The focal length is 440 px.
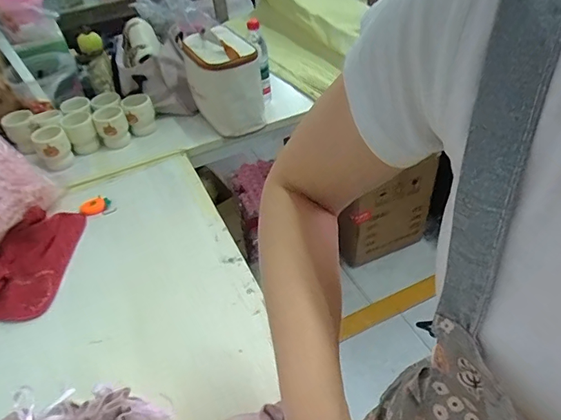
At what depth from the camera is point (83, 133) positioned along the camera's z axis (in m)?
1.048

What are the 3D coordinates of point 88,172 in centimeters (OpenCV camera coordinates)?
(-46.4, -8.9, 105.6)

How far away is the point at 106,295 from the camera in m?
0.748

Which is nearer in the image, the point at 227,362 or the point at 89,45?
the point at 227,362

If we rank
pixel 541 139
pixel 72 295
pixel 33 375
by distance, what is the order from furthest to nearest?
pixel 72 295 → pixel 33 375 → pixel 541 139

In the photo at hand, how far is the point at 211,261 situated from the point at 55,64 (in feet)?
2.695

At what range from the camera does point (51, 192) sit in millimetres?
914

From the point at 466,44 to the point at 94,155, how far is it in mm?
1043

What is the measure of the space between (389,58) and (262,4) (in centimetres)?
141.3

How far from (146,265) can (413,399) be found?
0.552 meters

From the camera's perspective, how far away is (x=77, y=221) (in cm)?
93.3

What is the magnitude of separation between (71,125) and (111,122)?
0.113 m

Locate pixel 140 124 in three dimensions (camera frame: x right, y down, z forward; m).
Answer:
(-0.359, -0.219, 1.120)

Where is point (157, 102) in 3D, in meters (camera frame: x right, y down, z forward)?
(-0.320, -0.281, 1.140)

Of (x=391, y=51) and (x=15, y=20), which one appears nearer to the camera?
(x=391, y=51)

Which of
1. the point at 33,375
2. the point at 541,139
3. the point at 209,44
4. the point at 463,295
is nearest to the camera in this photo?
the point at 541,139

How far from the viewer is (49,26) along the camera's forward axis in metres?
1.347

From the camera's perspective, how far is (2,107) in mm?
1116

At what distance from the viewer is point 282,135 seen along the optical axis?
1.225 meters

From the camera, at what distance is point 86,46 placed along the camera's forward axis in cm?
108.6

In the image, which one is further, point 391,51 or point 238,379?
point 238,379

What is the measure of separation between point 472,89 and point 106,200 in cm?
87.7

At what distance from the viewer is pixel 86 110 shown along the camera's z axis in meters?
1.104
